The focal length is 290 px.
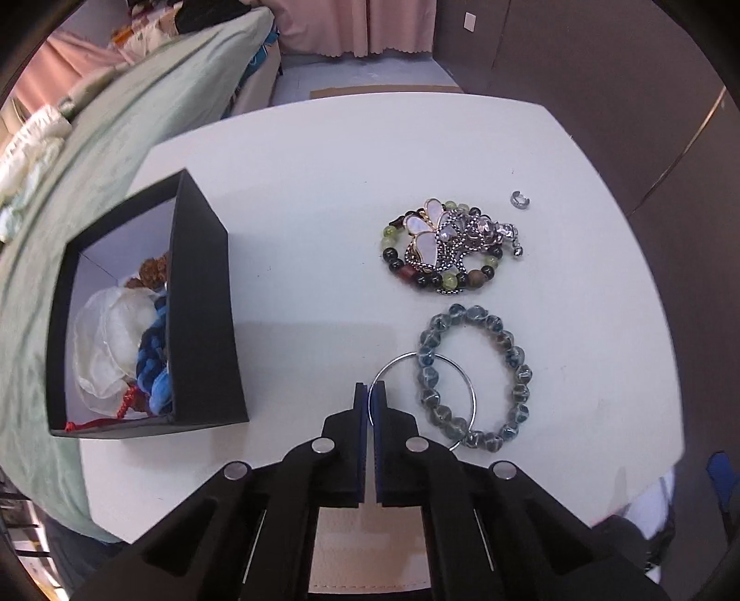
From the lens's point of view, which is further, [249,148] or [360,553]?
[249,148]

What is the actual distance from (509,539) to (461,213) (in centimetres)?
15.0

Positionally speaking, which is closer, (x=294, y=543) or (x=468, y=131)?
(x=294, y=543)

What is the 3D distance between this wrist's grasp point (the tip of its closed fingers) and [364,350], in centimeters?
1.9

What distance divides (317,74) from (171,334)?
156.2cm

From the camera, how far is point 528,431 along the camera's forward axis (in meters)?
0.12

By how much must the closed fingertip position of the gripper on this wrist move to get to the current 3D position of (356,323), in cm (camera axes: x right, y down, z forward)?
(-0.6, -3.1, 0.7)

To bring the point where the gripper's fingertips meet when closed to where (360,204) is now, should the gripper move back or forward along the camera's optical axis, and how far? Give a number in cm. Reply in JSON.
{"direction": "forward", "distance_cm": 3.1}

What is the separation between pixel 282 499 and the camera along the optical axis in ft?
0.18

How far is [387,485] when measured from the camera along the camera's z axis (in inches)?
2.68

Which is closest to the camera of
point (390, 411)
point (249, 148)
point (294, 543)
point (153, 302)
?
point (294, 543)

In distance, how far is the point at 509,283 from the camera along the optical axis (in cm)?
14.3

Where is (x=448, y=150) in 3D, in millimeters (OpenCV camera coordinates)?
(58, -122, 178)

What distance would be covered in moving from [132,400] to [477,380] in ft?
0.57

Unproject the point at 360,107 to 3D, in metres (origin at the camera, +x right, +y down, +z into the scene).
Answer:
(-0.009, -0.183, 0.200)

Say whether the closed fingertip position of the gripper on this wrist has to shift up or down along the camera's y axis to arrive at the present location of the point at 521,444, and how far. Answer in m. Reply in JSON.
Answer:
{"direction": "down", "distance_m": 0.028}

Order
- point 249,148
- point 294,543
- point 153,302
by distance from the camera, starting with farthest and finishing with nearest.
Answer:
point 249,148, point 153,302, point 294,543

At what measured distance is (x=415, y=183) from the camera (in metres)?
0.17

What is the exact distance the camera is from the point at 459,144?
18.0 cm

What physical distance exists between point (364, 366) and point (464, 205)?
11.1cm

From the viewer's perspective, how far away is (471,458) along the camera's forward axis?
4.49 inches

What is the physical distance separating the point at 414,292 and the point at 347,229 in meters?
0.05

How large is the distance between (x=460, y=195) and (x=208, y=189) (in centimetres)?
18.0

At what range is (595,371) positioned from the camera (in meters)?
0.12

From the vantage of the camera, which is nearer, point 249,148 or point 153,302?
point 153,302

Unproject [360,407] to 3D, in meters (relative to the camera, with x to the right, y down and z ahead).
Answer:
(-0.004, 0.033, 0.100)

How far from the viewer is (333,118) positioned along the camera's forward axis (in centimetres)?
19.5
